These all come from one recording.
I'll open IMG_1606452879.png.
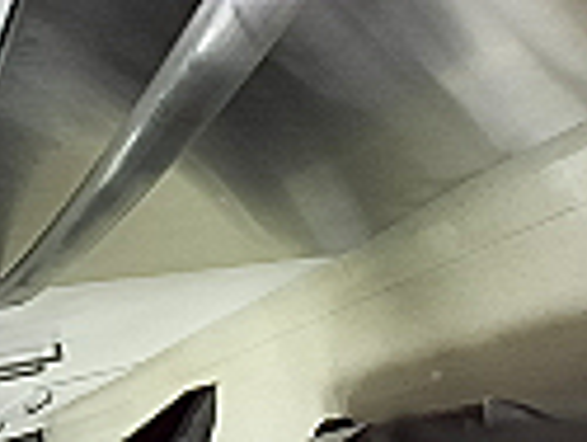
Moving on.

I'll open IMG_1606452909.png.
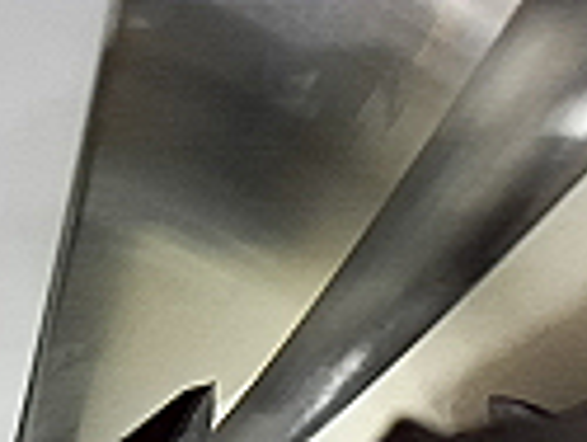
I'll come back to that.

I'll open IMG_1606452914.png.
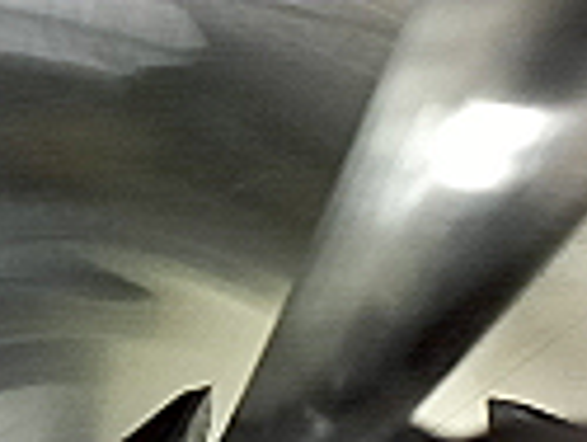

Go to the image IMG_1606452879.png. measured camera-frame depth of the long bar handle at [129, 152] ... 19 cm.
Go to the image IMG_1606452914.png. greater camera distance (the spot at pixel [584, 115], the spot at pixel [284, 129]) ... The spot at pixel [284, 129].
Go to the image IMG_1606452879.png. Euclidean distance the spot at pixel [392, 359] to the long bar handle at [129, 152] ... 88 cm.
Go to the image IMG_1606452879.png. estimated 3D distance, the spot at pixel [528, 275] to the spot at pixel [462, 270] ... 12 cm.
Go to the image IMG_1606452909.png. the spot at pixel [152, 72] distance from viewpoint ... 13 cm.
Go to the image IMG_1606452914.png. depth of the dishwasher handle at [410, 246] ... 12 cm.
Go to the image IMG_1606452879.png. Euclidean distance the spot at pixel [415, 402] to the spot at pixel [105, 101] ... 89 cm.
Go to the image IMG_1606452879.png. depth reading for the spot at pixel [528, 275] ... 78 cm.
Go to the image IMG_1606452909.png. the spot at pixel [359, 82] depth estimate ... 15 cm.
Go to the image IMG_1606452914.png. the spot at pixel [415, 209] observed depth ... 12 cm.
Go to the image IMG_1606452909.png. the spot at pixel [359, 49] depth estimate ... 14 cm.
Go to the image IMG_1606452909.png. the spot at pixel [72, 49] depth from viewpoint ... 11 cm.
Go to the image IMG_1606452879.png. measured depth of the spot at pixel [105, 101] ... 23 cm.
